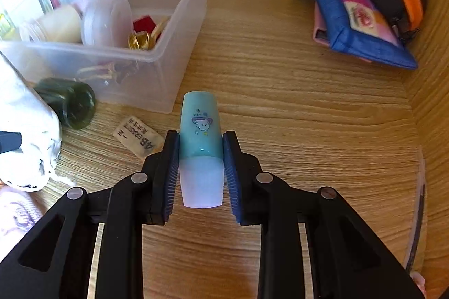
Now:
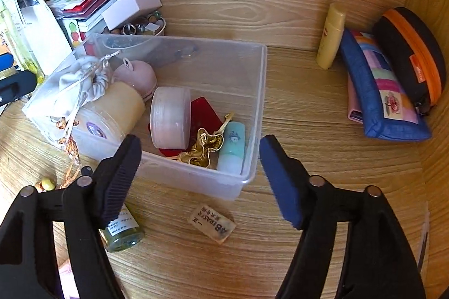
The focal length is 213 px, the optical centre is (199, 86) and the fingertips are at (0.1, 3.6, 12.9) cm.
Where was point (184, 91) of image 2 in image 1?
out of view
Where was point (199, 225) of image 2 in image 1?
[123, 138]
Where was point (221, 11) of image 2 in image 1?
out of view
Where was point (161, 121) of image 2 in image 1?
[91, 25]
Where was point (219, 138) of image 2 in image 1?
[145, 35]
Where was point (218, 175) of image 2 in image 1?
[127, 54]
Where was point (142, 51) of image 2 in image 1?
out of view
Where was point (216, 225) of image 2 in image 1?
[142, 138]
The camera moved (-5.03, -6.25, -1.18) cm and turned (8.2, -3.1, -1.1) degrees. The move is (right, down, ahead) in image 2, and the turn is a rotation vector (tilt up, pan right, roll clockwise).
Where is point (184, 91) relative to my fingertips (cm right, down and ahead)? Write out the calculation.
Same point in image 1: out of view, so can't triangulate
Depth ≈ 20.1 cm
Right of the camera = (x - centre x) * depth / focal length = (184 - 199) * 20.1 / 213 = -1.4 cm
Down from the camera = (y - centre y) * depth / focal length = (91 - 86) * 20.1 / 213 = 0.5 cm
From the fingertips = (right, down, depth) - fingertips = (-1.4, 0.5, 20.1) - (0.1, 3.6, 12.9) = (-1.5, -3.1, 7.2) cm
Is that point where the fingertips would close? no
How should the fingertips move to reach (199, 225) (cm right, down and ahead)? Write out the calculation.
Same point in image 1: (123, 138)
Lens distortion: large, but it has little effect on this depth
Corrected for the turn = (123, 138) rotated by (-8.2, 3.1, 1.1) degrees = (131, 169)
Disparity in x = 131 - 199 = -68 px
Pixels from centre = 131 - 199 = -68 px
Depth = (focal length * move right - pixels from centre * move ahead) / disparity = (213 * (-5.03) - (-68) * (-1.18)) / (-68) = (-1071.39 - 80.24) / (-68) = -1151.63 / (-68) = 16.9 cm
Right of the camera ≈ 0.0 cm
Down from the camera ≈ 13.0 cm
From the fingertips = (right, down, depth) - fingertips = (0.0, 13.0, 16.9) - (0.1, 3.6, 12.9) = (-0.1, 9.4, 4.0) cm
Is that point where the fingertips would close? no
